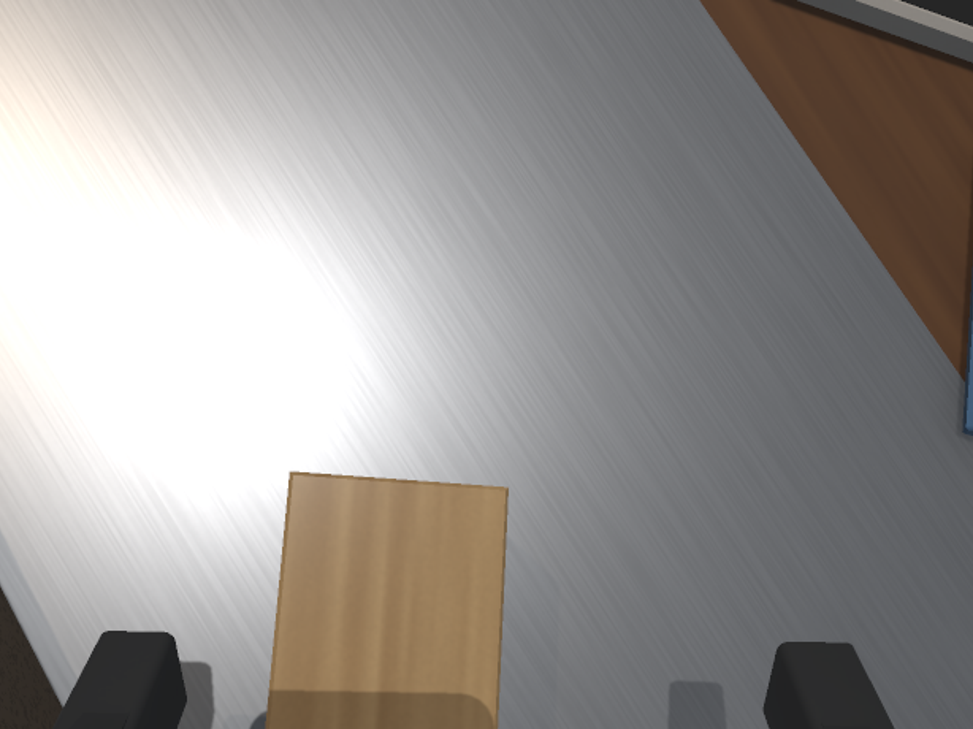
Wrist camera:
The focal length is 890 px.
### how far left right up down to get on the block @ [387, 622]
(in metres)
left: 0.011; up: 0.002

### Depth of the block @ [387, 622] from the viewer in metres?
0.111

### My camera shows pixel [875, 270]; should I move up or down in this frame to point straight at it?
up

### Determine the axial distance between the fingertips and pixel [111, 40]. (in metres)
0.079

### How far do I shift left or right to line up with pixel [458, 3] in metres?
left: 0.004

